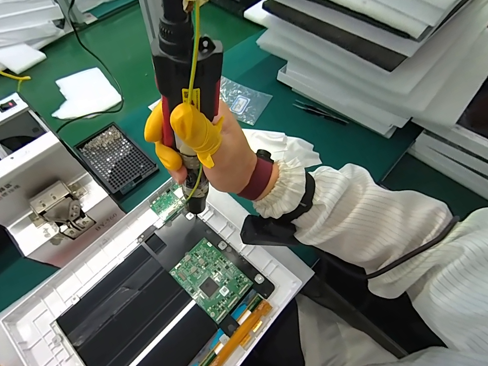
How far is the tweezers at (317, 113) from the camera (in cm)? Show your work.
Edge pixels: (293, 103), (348, 122)
True span parallel to the image plane ~ 12.2 cm
Span in the image = sqrt((348 - 293)**2 + (122 - 103)**2) = 58 px
Focal length ~ 240 px
Distance = focal length * true span / span in the image = 240 * 12.2 / 58 = 50.5 cm
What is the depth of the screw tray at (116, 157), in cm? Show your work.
Edge pixels: (94, 134), (138, 185)
True span parallel to the image plane ~ 12.4 cm
Span in the image = sqrt((138 - 94)**2 + (185 - 134)**2) = 67 px
Distance = focal length * true span / span in the image = 240 * 12.4 / 67 = 44.4 cm
